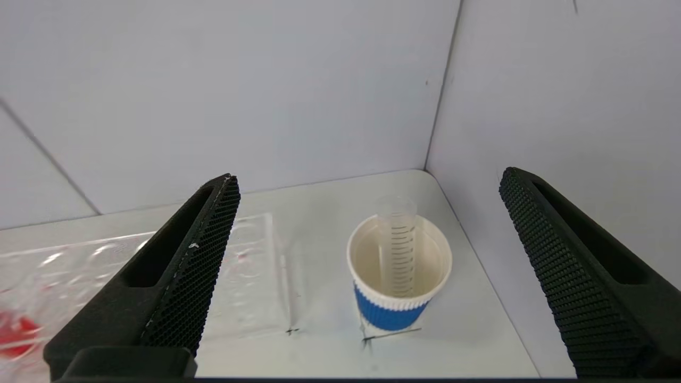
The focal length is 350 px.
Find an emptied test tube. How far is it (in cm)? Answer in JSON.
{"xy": [393, 256], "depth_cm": 27.1}
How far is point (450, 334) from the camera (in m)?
0.31
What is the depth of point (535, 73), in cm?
23.6
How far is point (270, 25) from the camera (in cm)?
28.9
